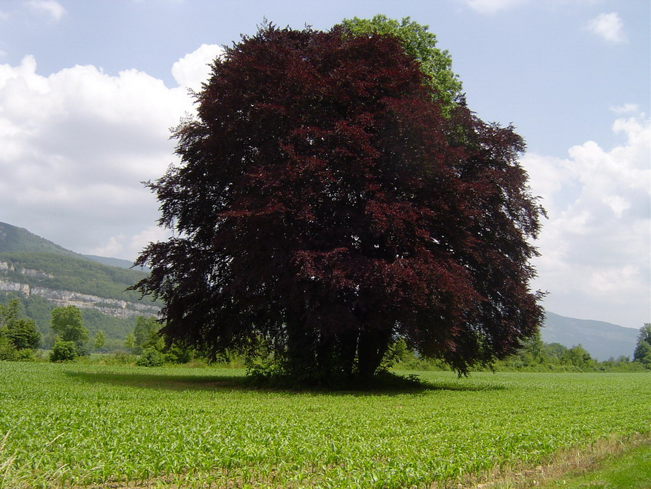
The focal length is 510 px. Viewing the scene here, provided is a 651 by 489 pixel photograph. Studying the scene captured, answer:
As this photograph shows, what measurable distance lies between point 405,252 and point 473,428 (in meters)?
8.11

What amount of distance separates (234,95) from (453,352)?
44.1 feet

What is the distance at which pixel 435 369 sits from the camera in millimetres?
54469

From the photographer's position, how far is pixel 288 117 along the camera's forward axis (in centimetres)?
1825

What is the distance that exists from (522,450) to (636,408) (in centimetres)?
948

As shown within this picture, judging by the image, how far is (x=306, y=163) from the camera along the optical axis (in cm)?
1678

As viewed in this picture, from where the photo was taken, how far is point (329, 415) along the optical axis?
1186 centimetres

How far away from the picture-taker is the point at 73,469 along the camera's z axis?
6.44 meters

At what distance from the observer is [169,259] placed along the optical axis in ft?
67.8

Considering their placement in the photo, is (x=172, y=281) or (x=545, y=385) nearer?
(x=172, y=281)

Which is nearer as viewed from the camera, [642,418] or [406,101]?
[642,418]

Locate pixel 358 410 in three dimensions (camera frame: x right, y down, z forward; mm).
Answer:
(838, 4272, 13023)

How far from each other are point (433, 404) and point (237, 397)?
6004 millimetres

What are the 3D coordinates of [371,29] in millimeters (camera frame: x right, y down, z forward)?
(2457, -11451, 26953)

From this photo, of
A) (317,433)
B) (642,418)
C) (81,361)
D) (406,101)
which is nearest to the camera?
(317,433)

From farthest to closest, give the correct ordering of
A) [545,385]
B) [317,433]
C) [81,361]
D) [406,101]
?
1. [81,361]
2. [545,385]
3. [406,101]
4. [317,433]

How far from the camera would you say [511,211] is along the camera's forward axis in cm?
2223

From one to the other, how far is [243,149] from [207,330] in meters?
7.70

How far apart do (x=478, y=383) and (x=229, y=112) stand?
2026 centimetres

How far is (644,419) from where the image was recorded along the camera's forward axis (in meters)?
13.1

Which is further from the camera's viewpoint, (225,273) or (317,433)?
(225,273)

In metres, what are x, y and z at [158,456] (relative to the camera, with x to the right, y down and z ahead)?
(-2.37, 2.99, 7.14)

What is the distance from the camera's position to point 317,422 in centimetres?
1067
